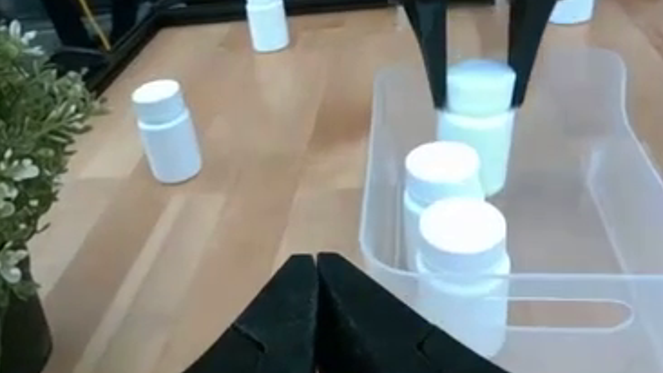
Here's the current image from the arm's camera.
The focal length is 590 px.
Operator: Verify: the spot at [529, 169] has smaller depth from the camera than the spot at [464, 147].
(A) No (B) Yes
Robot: A
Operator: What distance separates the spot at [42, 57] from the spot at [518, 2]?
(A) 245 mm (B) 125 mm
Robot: A
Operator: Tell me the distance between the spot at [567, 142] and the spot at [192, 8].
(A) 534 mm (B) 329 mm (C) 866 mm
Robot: A
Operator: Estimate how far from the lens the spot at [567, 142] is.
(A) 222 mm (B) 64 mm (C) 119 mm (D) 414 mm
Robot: D
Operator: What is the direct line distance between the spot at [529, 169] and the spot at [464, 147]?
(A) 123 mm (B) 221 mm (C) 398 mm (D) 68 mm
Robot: A
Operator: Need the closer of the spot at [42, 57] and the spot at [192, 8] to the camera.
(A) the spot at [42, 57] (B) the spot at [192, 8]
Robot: A
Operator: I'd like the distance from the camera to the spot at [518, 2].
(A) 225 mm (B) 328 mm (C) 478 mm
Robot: B
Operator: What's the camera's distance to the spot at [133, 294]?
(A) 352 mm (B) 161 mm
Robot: A
